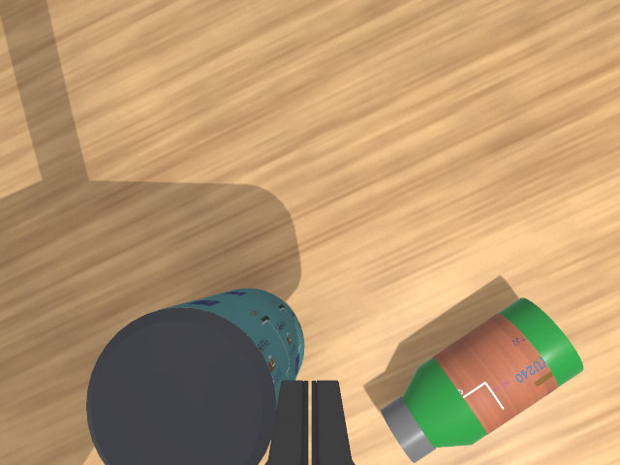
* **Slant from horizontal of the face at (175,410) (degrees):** 0 degrees
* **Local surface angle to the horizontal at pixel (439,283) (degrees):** 0 degrees
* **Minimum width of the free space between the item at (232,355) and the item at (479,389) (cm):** 4.7cm
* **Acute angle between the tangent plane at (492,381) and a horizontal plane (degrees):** 11 degrees
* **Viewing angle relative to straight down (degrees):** 5 degrees
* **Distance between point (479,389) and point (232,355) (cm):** 13.1cm
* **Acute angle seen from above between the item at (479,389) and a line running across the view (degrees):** 34 degrees
